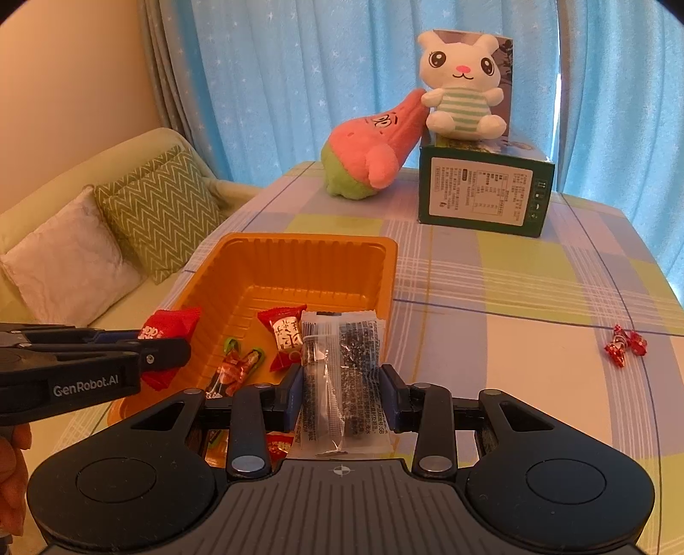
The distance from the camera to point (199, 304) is 32.2 cm.
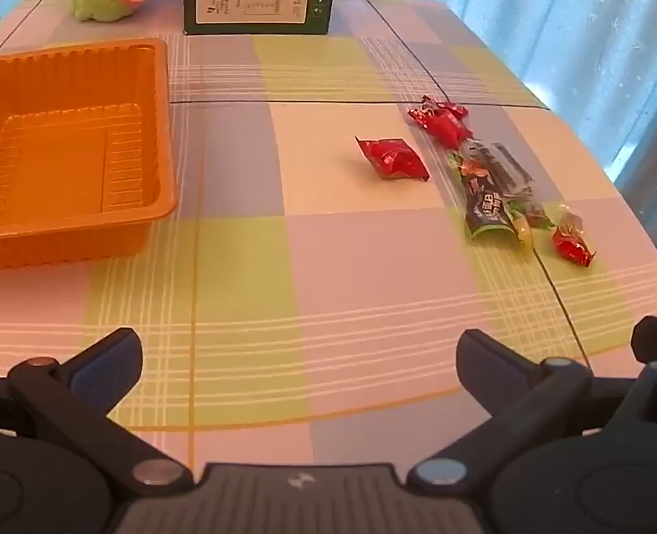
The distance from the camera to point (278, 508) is 5.6 cm.
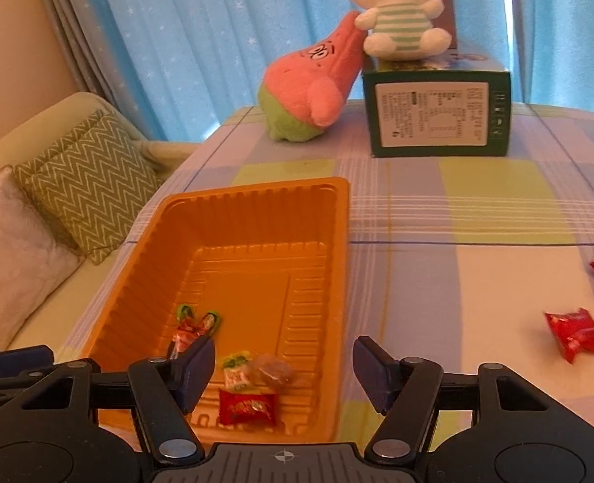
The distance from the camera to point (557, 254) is 31.6 cm.
